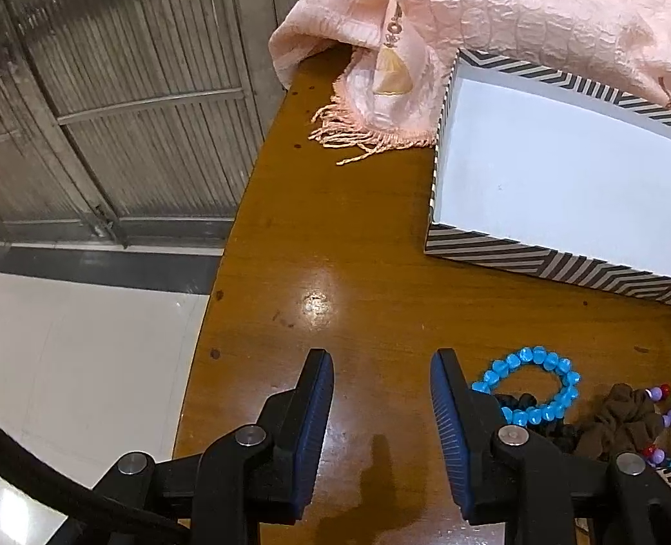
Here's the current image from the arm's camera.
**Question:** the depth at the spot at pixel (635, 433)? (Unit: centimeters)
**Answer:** 15.8

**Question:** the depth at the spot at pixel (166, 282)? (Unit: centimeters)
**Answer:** 123.5

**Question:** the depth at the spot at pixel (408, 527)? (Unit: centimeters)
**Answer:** 17.7

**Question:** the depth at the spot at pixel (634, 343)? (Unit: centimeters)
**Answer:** 21.1

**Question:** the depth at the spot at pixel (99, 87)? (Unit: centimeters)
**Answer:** 76.3

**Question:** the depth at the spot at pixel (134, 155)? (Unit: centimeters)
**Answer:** 96.0

